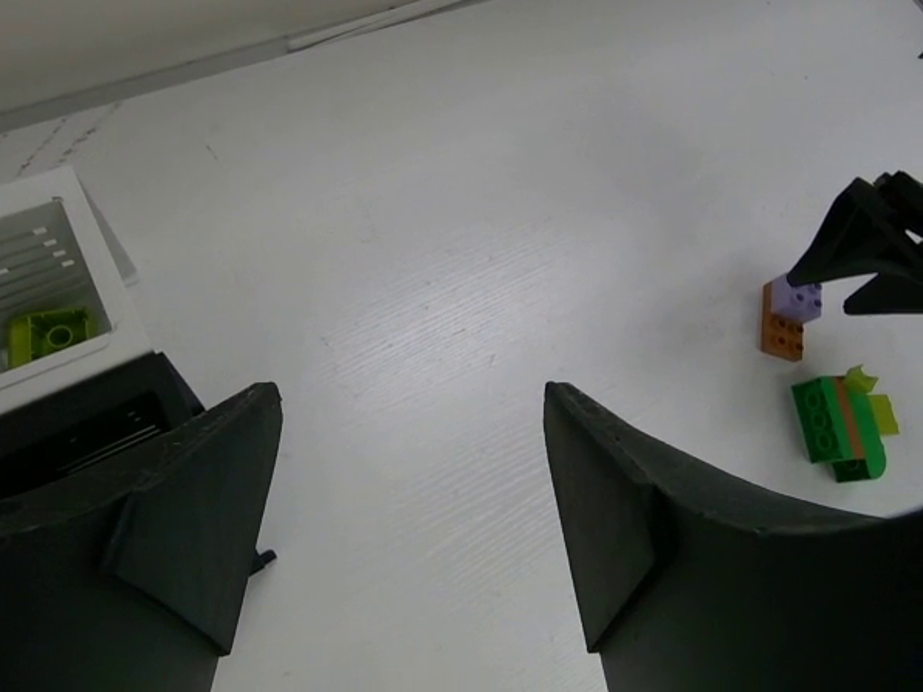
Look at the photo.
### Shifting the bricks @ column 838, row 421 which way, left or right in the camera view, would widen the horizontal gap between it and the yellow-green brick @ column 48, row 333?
right

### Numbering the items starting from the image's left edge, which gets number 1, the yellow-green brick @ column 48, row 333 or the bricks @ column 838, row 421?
the yellow-green brick

